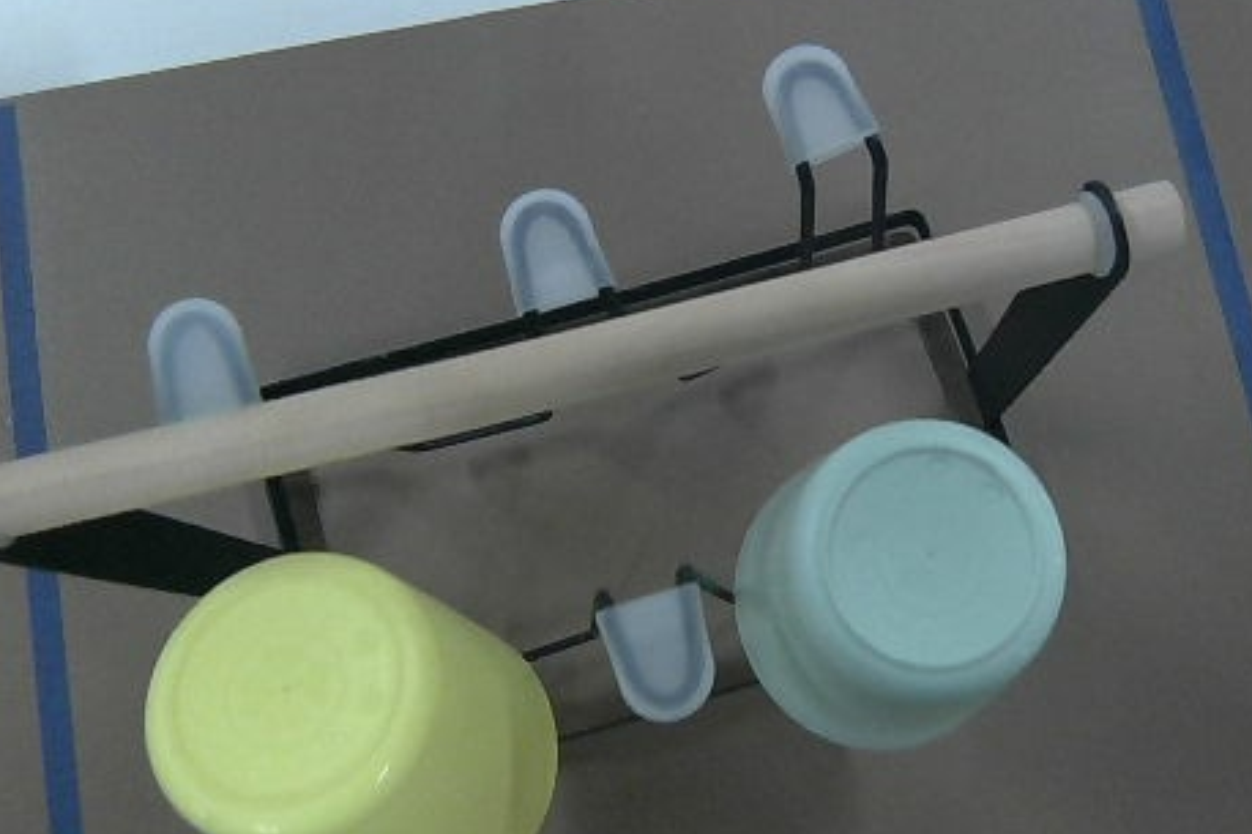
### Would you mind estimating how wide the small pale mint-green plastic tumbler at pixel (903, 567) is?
2.3 inches

